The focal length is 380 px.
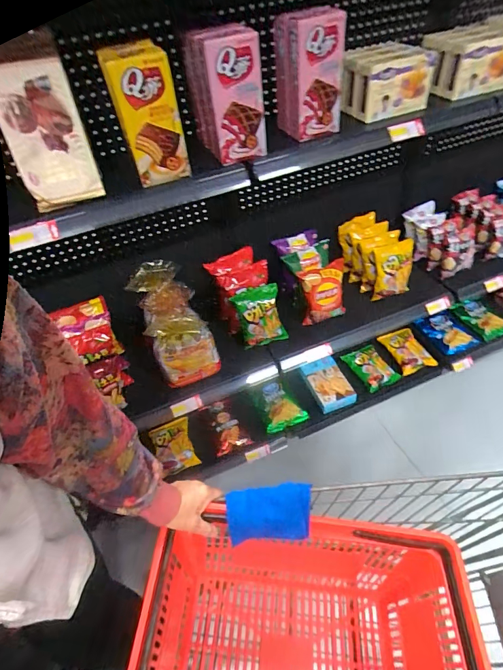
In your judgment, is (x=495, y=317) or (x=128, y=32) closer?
(x=128, y=32)

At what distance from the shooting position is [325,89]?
2.631 feet

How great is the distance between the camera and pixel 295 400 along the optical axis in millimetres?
1381

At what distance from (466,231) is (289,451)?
0.955 meters

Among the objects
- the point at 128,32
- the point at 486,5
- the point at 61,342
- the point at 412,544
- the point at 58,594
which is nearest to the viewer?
the point at 61,342

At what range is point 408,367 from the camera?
143.4 cm

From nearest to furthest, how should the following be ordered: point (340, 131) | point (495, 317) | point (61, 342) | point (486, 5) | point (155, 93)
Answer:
point (61, 342), point (155, 93), point (340, 131), point (486, 5), point (495, 317)

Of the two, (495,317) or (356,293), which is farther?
(495,317)

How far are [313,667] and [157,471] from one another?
0.485 m

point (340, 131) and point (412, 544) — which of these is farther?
point (340, 131)

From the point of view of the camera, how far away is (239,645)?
696 millimetres

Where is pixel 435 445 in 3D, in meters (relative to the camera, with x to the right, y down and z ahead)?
(0.842, 0.506, 1.743)

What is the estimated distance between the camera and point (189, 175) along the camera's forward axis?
2.678 ft

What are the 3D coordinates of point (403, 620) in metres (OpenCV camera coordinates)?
(0.270, 0.507, 0.676)

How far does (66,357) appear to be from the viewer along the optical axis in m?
0.347

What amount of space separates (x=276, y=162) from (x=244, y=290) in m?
0.414

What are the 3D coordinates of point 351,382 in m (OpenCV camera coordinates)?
(0.373, 0.180, 1.426)

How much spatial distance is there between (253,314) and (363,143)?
1.742 feet

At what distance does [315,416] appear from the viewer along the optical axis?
1346mm

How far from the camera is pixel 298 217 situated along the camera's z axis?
129.2cm

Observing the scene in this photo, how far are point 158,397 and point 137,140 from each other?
0.837 metres

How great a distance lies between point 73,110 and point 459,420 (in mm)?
1790

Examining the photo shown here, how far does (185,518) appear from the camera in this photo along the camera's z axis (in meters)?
0.587
